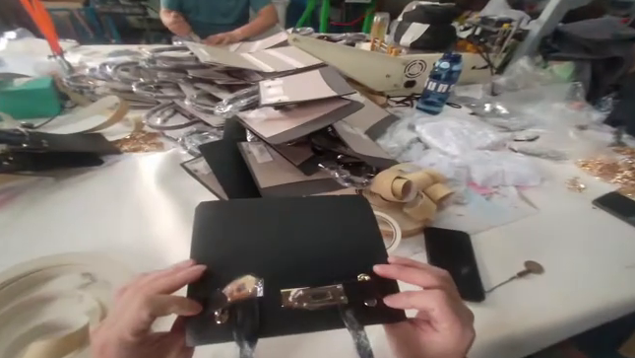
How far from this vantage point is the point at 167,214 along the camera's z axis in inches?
20.52

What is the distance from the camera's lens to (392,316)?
271 millimetres

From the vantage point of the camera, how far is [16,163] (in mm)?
510

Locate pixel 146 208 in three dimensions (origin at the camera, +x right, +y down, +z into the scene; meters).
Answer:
(-0.292, 0.065, 0.531)

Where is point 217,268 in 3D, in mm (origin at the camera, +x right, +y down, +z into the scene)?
(-87, 104, 276)

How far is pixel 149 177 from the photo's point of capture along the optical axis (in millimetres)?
595

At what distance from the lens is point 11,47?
832mm

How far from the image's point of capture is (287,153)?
572 millimetres

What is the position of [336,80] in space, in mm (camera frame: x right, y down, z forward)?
(35, -246, 576)

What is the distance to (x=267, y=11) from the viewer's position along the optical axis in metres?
1.55

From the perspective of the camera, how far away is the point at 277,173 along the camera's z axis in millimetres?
545

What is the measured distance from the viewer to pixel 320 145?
22.99 inches

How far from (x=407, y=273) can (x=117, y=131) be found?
77.6 centimetres

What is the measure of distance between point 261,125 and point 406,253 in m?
0.37

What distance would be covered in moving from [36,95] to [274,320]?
0.90m
